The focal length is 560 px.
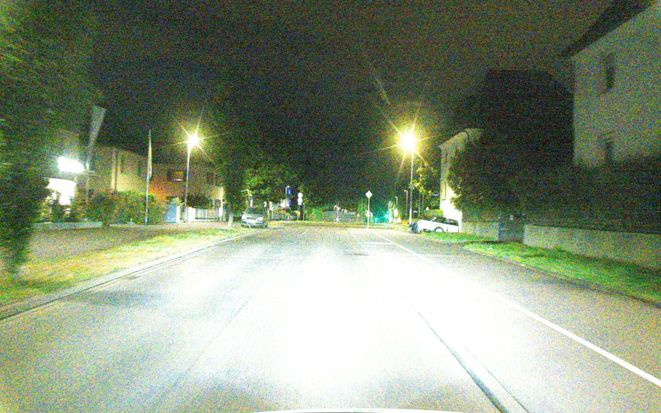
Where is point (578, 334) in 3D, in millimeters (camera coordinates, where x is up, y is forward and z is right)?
(-1576, 7028, 3066)

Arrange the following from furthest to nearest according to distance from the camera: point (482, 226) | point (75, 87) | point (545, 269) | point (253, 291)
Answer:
point (482, 226) → point (545, 269) → point (253, 291) → point (75, 87)

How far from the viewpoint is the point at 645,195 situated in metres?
13.3

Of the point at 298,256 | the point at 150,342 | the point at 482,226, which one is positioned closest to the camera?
the point at 150,342

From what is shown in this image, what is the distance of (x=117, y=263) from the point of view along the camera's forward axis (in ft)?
40.7

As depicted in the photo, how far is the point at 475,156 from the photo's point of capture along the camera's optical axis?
2683 cm

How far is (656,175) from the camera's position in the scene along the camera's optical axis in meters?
12.9

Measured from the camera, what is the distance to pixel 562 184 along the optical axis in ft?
58.1

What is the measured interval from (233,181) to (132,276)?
59.3 ft

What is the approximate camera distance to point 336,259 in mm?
16924

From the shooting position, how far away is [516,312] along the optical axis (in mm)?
8386

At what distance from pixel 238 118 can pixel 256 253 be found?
12479mm

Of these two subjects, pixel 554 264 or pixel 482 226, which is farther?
pixel 482 226

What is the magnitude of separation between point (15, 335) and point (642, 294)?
382 inches

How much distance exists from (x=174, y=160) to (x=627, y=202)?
55204mm

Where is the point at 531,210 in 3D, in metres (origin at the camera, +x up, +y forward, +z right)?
(-0.27, 21.60, 7.61)

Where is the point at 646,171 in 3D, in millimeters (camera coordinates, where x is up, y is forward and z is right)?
(726, 13233, 7387)

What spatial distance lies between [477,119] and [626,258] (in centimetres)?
2578

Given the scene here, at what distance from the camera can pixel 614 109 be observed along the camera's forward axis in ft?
63.3

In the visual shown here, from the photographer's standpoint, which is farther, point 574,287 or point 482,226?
point 482,226

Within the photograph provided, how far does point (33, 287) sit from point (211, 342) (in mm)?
4373

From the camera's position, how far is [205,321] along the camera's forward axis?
24.8 feet

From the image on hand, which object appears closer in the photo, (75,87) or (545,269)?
(75,87)
